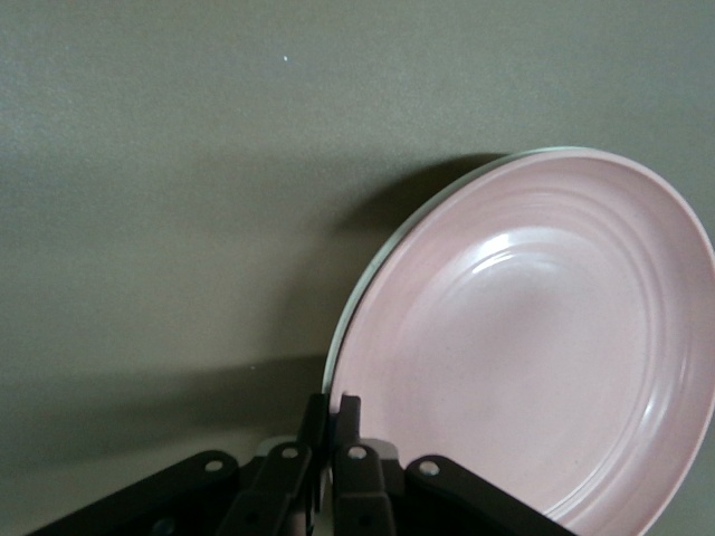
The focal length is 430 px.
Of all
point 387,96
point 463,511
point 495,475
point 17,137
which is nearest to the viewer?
point 463,511

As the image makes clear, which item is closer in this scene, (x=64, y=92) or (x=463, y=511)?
(x=463, y=511)

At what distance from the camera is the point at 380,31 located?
156 millimetres

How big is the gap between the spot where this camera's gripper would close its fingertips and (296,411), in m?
0.024

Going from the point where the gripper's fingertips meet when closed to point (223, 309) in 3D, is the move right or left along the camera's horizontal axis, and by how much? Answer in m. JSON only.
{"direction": "left", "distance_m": 0.041}

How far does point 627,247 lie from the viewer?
0.585ft

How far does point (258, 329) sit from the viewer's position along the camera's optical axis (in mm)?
170

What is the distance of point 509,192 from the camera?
153 millimetres

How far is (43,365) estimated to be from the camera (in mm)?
150

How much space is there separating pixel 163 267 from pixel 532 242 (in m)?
0.139

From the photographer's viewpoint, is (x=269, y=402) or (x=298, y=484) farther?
(x=269, y=402)

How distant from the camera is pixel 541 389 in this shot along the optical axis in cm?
18.8

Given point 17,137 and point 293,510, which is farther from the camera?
point 17,137

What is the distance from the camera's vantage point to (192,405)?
16.8 centimetres

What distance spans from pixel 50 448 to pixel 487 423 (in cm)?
16.9

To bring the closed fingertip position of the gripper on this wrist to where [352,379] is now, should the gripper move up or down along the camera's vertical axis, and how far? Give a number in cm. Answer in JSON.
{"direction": "up", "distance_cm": 2.4}

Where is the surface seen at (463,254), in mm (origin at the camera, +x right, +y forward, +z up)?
(38, 162, 7)

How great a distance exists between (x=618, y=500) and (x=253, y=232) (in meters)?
0.201

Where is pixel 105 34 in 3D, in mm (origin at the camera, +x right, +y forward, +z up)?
(-79, 133, 74)

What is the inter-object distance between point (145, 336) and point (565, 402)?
0.583 feet

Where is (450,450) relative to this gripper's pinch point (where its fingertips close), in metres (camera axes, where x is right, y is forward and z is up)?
(0.048, 0.017, -0.012)

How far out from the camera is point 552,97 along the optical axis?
0.599ft

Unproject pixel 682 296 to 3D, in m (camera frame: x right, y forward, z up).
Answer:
(0.142, 0.189, -0.010)

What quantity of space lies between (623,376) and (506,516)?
0.140 m

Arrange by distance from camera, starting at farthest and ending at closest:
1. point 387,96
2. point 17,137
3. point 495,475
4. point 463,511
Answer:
point 495,475
point 387,96
point 17,137
point 463,511

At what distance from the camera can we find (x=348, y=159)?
0.164 metres

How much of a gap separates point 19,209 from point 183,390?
0.270ft
